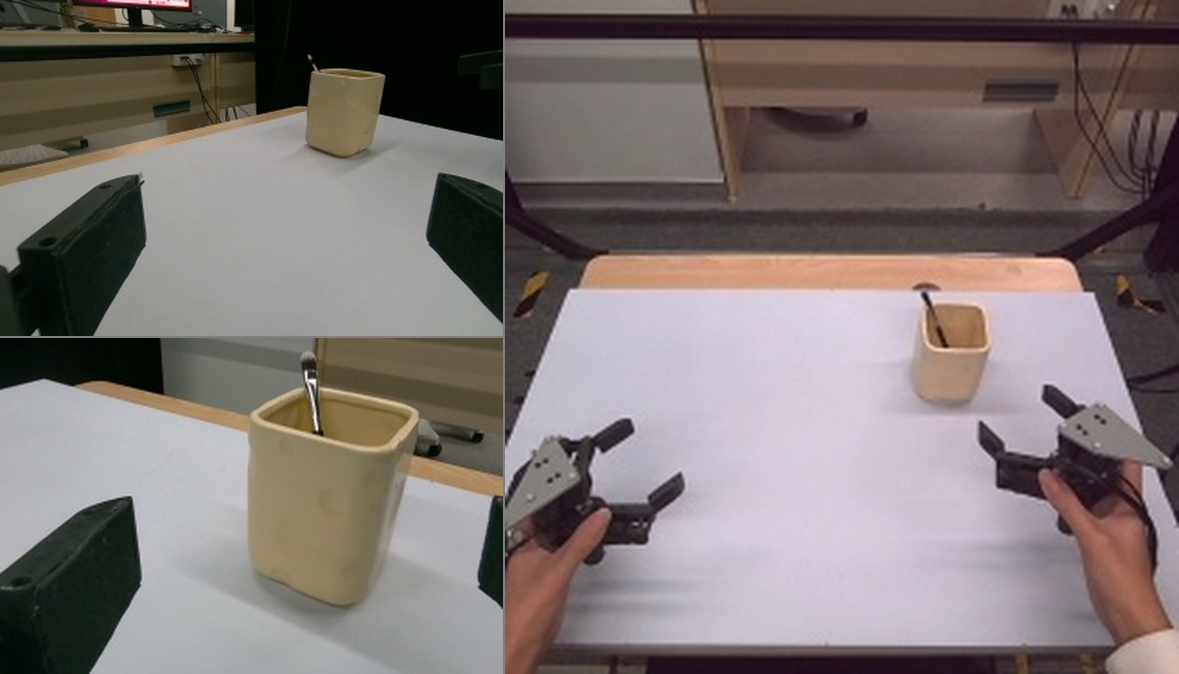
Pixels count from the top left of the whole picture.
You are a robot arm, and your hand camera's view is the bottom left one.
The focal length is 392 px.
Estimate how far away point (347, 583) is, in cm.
22.2
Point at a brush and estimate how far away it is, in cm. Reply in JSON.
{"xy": [309, 389], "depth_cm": 25.3}
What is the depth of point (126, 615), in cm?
22.8
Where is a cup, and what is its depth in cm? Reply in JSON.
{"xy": [329, 504], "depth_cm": 19.8}
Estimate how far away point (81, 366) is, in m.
1.395
